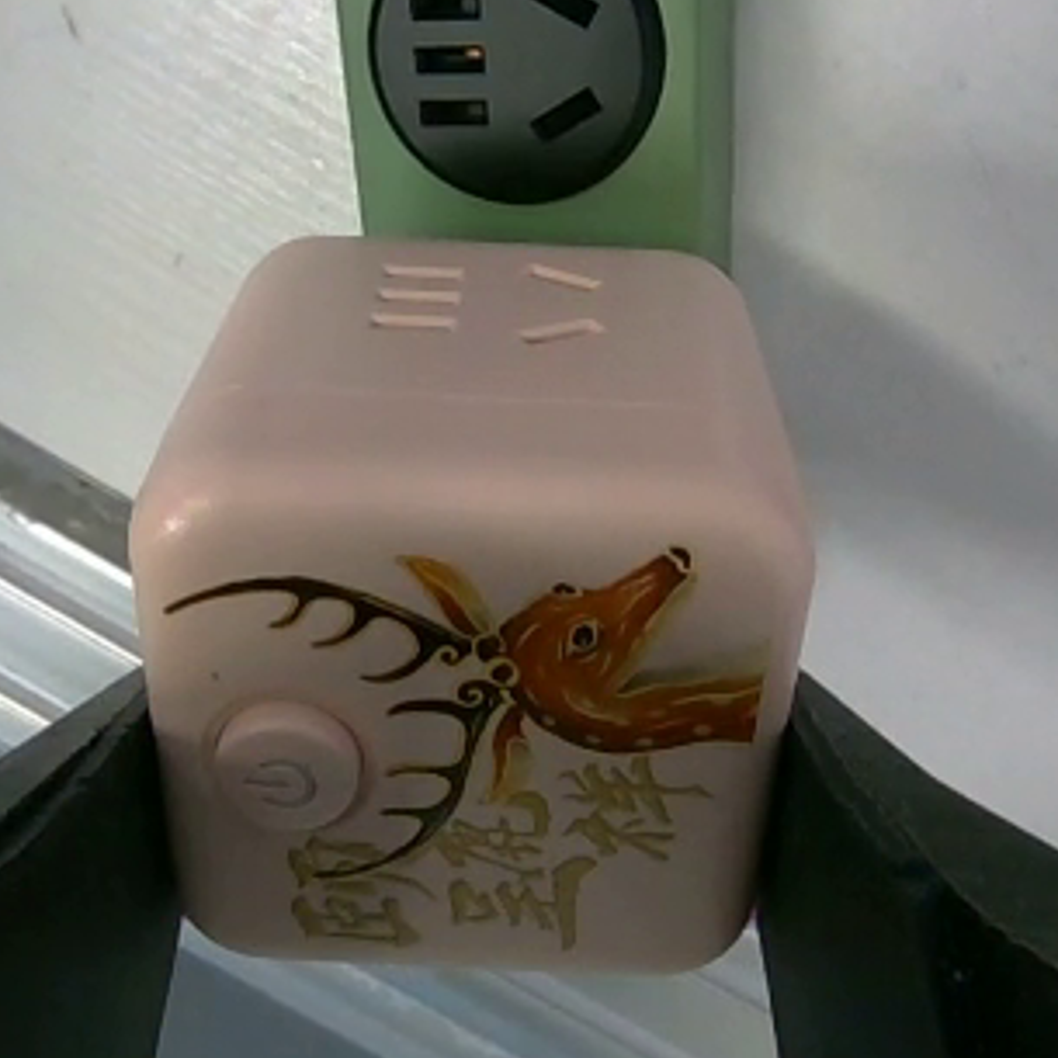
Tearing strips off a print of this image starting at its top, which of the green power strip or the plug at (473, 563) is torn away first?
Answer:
The green power strip
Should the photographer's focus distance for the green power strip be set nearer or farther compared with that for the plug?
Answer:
Farther
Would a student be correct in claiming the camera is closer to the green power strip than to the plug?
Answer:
No
